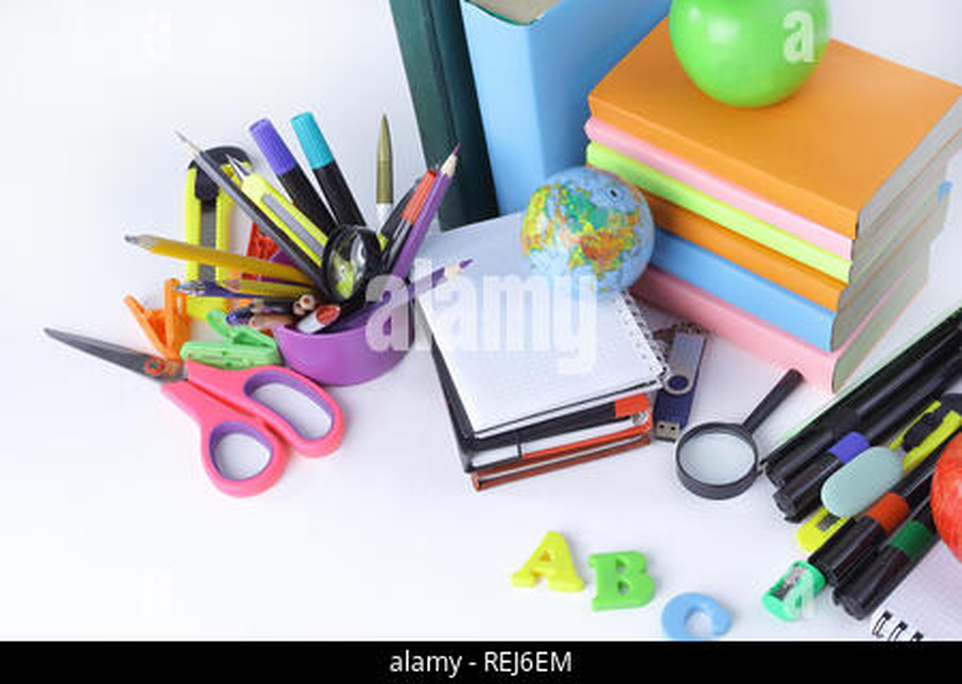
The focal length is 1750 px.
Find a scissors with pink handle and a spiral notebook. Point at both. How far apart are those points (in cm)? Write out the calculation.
Scissors with pink handle: at (227, 407), depth: about 87.1 cm
Spiral notebook: at (529, 334), depth: about 85.4 cm
Offset in the image plane: about 15.4 cm
Depth offset = 87.1 - 85.4 = 1.7 cm
Distance = sqrt(offset in the image plane^2 + depth offset^2) = sqrt(15.4^2 + 1.7^2) = 15.5 cm
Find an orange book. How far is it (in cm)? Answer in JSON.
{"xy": [747, 253], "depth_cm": 84.7}
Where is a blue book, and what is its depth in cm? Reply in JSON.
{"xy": [745, 289], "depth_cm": 85.7}
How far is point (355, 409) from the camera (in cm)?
88.0
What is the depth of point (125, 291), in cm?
95.0
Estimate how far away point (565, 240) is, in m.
0.826
